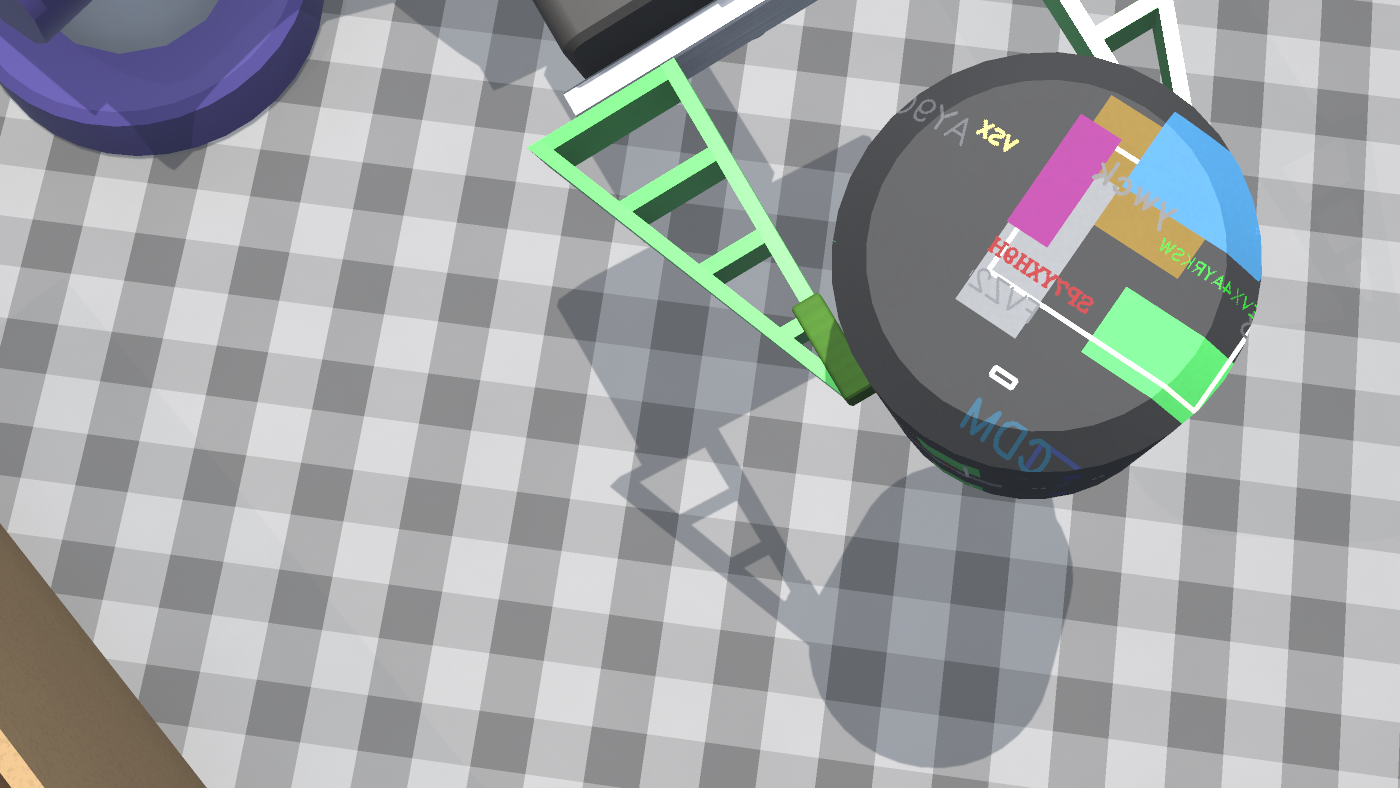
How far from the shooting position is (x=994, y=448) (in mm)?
305

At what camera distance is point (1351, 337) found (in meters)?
0.726

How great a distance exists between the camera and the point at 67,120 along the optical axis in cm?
72.3

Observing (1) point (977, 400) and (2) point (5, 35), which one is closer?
(1) point (977, 400)

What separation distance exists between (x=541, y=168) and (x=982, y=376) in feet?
1.526

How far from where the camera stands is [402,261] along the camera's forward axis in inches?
29.03

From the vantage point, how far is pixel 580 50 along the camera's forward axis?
1.215 ft

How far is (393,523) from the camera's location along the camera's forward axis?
70.8cm

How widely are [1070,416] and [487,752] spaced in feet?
1.391

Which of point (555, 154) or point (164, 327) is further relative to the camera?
point (164, 327)

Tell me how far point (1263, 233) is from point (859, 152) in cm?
15.6

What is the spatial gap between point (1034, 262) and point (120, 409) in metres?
0.497

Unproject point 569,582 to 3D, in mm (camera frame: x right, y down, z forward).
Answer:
(-47, 68, 701)

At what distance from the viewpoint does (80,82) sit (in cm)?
72.1

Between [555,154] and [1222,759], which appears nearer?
[555,154]

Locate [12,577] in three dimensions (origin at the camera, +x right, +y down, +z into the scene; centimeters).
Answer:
(-22.8, 6.1, 64.5)

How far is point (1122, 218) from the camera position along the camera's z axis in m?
0.301
